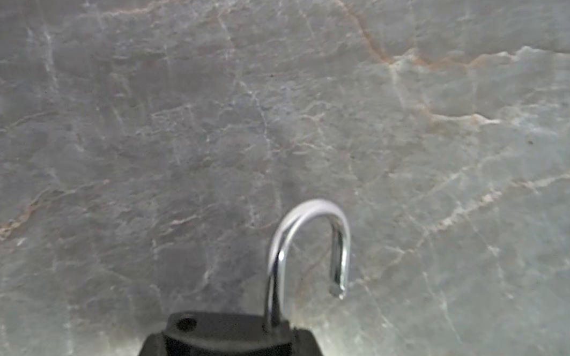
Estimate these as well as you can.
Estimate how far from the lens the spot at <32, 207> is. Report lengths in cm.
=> roughly 10.6 cm
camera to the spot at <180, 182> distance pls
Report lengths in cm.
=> roughly 11.6 cm
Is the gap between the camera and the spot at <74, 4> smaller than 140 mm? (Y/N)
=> Y
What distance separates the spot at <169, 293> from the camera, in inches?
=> roughly 4.7 in
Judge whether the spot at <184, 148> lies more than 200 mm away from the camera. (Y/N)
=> N
